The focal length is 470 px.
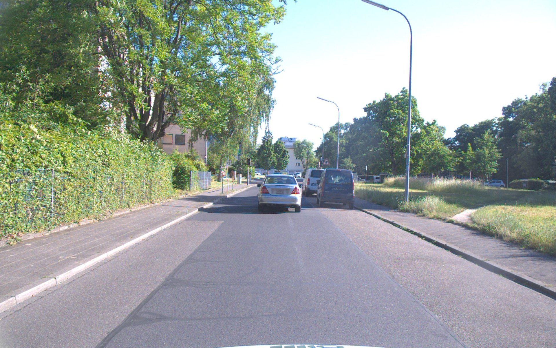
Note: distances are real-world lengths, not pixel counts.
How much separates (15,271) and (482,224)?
1167 cm

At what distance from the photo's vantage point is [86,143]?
12607 millimetres

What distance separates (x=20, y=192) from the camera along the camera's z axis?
9318 millimetres

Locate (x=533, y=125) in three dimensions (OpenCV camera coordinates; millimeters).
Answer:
(26949, -4660, 50273)

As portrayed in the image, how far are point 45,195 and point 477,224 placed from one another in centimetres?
1154

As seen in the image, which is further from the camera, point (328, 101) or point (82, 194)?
point (328, 101)

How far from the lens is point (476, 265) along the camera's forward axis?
8507 millimetres

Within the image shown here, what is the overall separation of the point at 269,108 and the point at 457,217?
3424 centimetres

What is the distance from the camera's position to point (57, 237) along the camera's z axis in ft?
31.7

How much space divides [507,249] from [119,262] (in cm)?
789

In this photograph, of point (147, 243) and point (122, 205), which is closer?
point (147, 243)

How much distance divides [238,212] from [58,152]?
7773mm

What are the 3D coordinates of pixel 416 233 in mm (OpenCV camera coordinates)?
(3789, 1661, 13209)

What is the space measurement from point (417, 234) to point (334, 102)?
36.6 metres

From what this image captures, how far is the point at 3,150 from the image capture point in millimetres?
9018

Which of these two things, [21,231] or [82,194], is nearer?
[21,231]

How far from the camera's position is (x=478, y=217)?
15.0m

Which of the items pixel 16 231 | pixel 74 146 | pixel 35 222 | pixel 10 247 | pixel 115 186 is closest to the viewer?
pixel 10 247

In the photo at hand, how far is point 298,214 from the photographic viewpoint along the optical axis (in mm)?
17382

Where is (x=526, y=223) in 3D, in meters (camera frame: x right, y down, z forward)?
(6.39, 1.31, 12.23)

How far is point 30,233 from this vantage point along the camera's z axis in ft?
31.7

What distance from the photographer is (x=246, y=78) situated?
20557 mm

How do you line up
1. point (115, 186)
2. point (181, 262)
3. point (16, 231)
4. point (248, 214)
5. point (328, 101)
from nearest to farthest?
point (181, 262), point (16, 231), point (115, 186), point (248, 214), point (328, 101)
